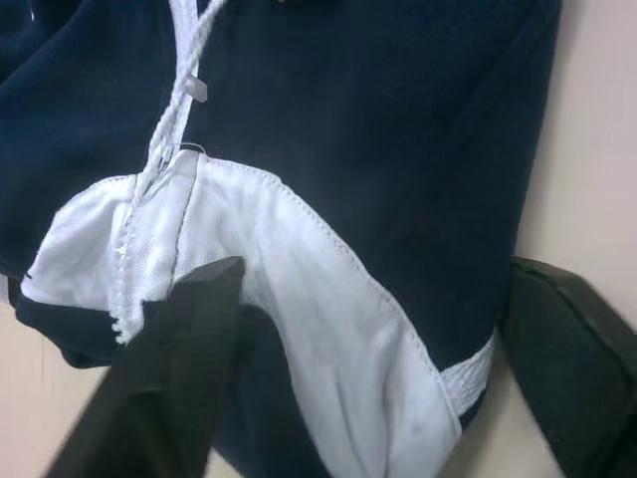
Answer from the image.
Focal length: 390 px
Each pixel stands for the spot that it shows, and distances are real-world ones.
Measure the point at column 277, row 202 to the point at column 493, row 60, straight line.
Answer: 2.4 in.
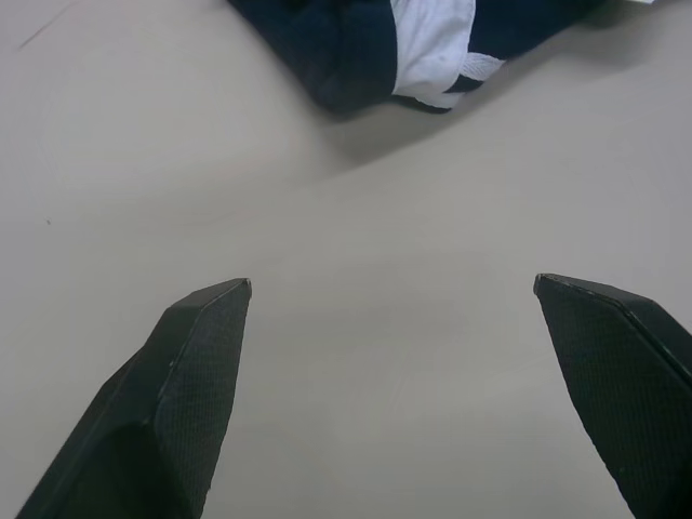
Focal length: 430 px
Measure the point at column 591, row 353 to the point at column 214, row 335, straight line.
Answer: 2.8 in.
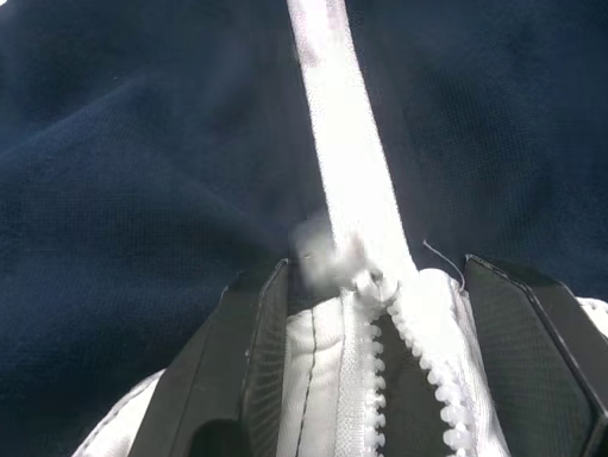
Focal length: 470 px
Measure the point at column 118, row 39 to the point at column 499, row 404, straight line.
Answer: 5.1 in.
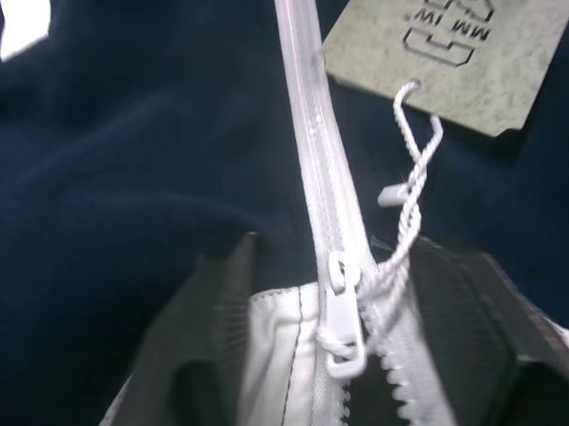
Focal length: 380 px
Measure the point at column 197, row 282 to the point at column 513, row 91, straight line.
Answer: 4.3 in.
